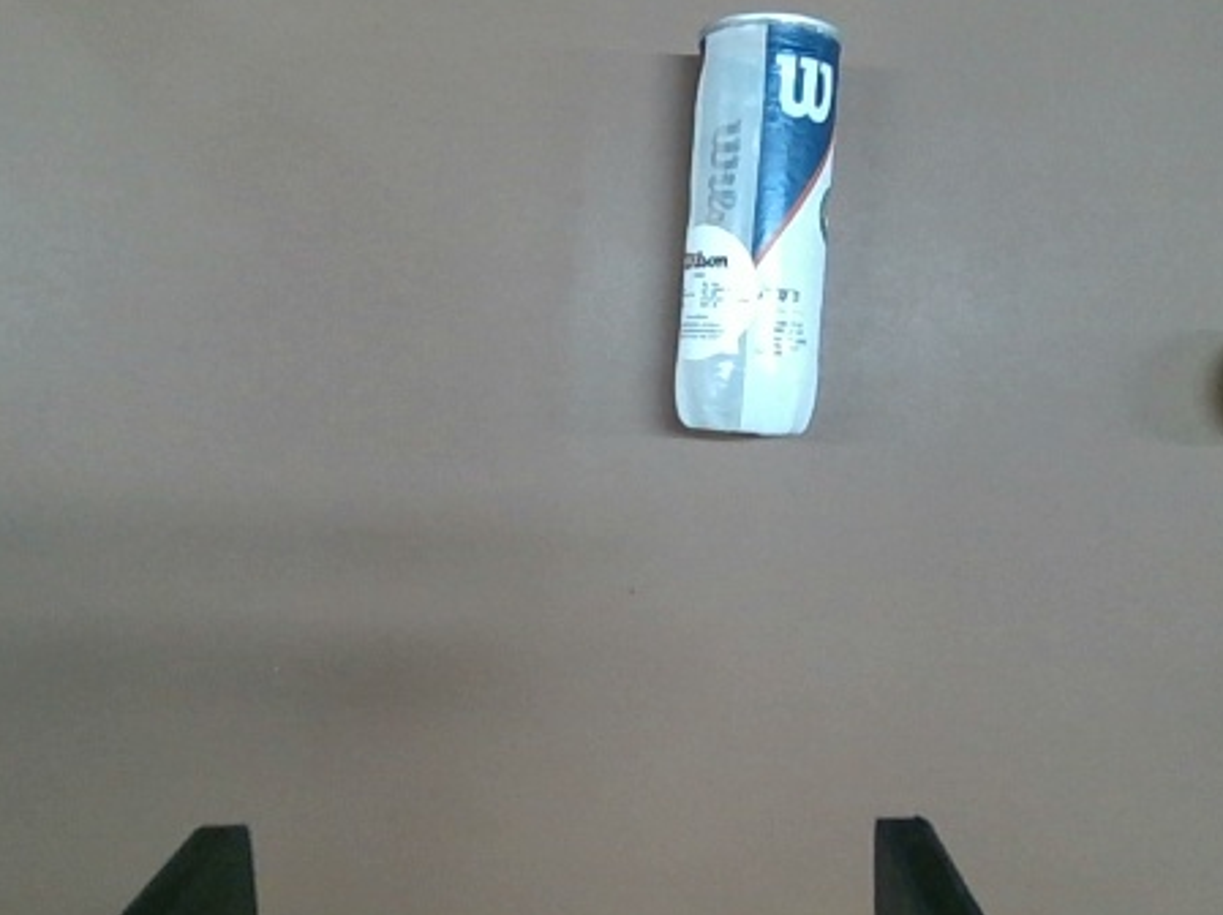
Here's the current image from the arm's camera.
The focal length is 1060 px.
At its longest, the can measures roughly 20.8 cm.
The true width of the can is 7.0 cm.
